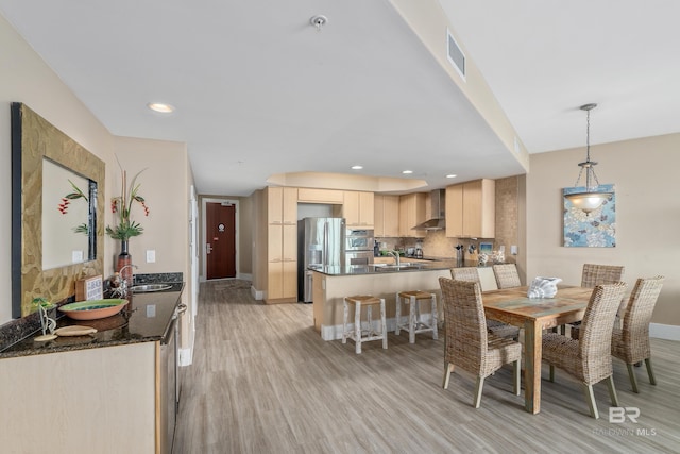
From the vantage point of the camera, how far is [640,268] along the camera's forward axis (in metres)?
4.03

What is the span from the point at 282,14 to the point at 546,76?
2209mm

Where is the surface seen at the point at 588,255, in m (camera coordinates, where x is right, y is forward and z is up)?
(3.38, 4.38, -0.39)

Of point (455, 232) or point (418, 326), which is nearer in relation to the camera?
point (418, 326)

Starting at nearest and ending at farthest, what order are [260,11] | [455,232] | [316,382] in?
[260,11]
[316,382]
[455,232]

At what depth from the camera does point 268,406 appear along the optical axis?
2.50 metres

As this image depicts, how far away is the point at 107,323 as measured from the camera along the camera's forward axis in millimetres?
1749

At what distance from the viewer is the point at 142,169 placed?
119 inches

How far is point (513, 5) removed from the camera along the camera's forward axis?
175 cm

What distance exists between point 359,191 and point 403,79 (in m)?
4.78

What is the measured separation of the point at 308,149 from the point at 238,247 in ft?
19.7

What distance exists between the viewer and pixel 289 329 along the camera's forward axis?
176 inches

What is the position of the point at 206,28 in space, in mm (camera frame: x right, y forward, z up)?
(-576, 1387, 858)

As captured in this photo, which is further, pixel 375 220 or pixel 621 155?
pixel 375 220

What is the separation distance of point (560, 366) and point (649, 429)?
593 millimetres

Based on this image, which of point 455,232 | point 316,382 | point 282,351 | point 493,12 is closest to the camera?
point 493,12

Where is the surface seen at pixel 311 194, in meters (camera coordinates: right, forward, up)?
(-0.55, 6.29, 0.64)

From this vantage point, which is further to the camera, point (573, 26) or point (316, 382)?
point (316, 382)

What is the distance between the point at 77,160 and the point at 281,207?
4065 millimetres

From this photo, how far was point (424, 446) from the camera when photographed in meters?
2.03

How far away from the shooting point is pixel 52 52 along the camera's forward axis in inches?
62.2

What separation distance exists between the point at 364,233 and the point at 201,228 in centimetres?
452

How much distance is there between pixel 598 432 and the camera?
2174 millimetres
